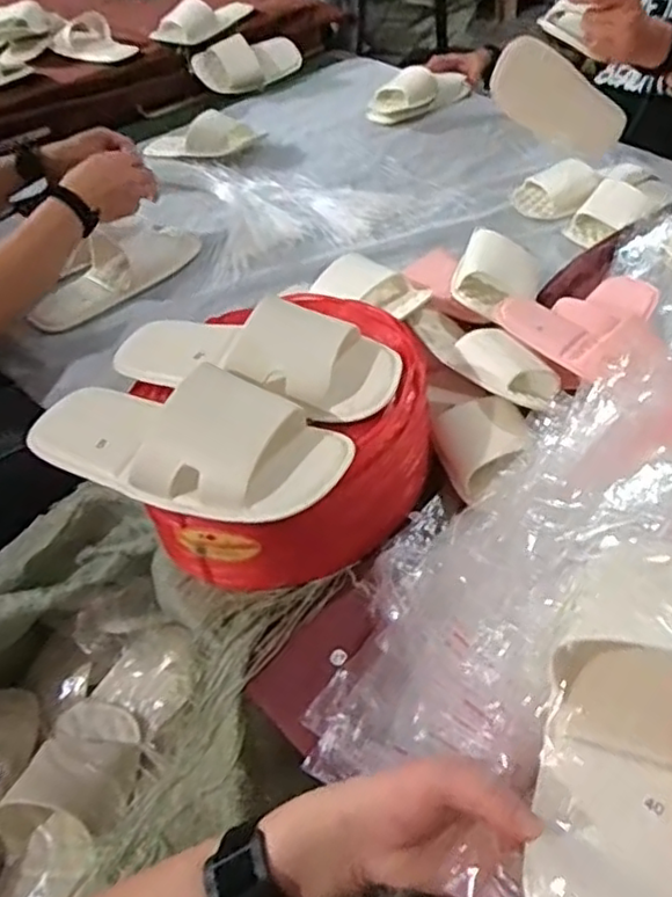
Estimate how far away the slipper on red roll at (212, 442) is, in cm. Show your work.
Opposite edges: (72, 392), (323, 498)
Actual span ≈ 21.5 cm
Span in the image = √((323 − 72)² + (498 − 392)²) = 272 px
Focal length ≈ 730 px
Depth = focal length × actual span / span in the image = 730 × 21.5 / 272 = 57.7 cm
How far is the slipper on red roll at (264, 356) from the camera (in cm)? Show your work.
Opposite edges: (134, 332), (397, 389)
Actual span ≈ 24.0 cm
Span in the image = √((397 − 134)² + (389 − 332)²) = 269 px
Depth = focal length × actual span / span in the image = 730 × 24.0 / 269 = 65.1 cm
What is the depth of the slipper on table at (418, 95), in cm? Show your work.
Opposite edges: (366, 116), (464, 76)
Actual span ≈ 20.0 cm
Span in the image = √((464 − 366)² + (116 − 76)²) = 106 px
Depth = focal length × actual span / span in the image = 730 × 20.0 / 106 = 137.7 cm
